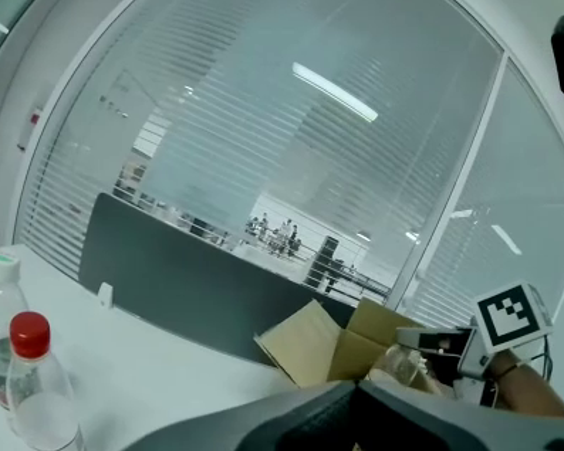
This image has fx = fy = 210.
* **Euclidean distance the spot at pixel (328, 195) to the spot at pixel (247, 195) (inches):** 8.3
* **real distance the spot at pixel (313, 302) to the spot at pixel (507, 155) (inches):** 38.2
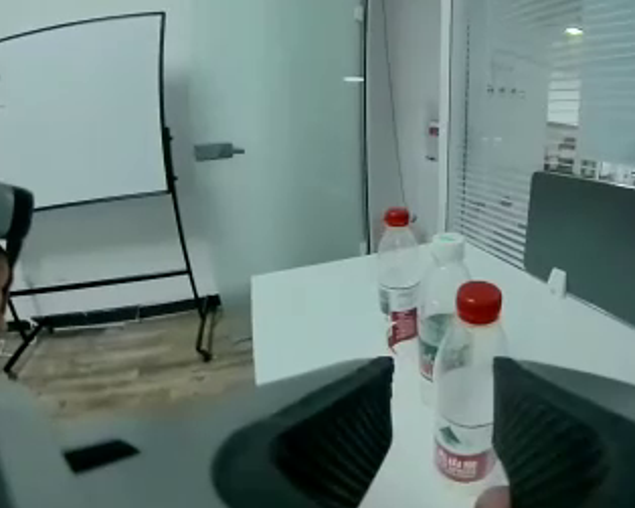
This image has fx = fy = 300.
* **Euclidean distance the spot at pixel (187, 241) to the spot at pixel (565, 23) (inches):** 74.7
* **real distance the spot at pixel (488, 175) to the spot at pixel (328, 112) (inches):** 43.9
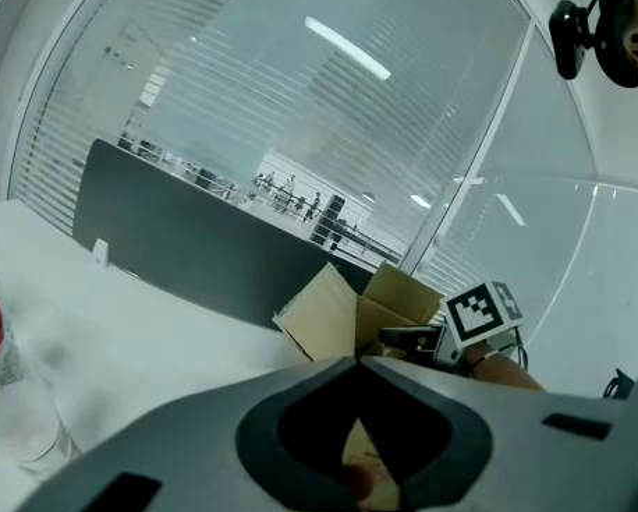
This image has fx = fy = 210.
* **Euclidean distance the spot at pixel (346, 106) to the spot at pixel (361, 334) (inches):** 21.3
* **real distance the spot at pixel (443, 409) to the spot at pixel (360, 74) (inches):** 24.2
